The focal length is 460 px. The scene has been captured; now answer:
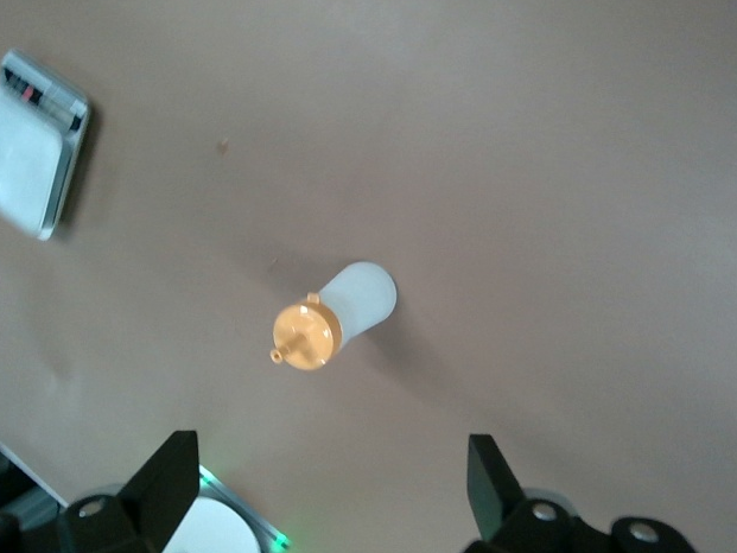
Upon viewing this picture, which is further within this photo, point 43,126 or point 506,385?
point 43,126

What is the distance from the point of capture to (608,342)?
441 millimetres

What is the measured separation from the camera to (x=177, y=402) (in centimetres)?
64.1

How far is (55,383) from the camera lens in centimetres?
71.7

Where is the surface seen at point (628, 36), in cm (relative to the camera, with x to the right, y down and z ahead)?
(22.0, -20.4, 38.6)

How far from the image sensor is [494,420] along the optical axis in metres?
0.495

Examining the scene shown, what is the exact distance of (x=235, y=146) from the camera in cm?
52.9

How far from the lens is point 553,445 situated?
47.9cm

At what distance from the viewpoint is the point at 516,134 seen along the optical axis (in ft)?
1.410

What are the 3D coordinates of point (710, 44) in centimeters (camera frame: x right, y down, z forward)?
(27.7, -18.8, 37.0)

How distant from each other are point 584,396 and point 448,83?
33.8cm

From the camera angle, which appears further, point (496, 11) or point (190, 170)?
point (190, 170)

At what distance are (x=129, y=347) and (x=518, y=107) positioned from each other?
588 mm

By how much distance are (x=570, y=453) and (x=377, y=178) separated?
350 mm

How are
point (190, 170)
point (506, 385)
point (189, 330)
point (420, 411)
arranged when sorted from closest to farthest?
1. point (506, 385)
2. point (420, 411)
3. point (190, 170)
4. point (189, 330)

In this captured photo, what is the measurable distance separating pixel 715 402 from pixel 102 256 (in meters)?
0.734

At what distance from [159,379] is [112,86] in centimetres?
39.1

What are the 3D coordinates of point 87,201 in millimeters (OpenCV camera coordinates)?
(-383, -103, 619)

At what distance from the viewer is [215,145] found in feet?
1.763

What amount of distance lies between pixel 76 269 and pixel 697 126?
754 millimetres

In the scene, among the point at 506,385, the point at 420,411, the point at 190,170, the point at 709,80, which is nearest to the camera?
the point at 709,80

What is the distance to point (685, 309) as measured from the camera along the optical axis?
0.414m

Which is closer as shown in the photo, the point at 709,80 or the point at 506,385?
the point at 709,80
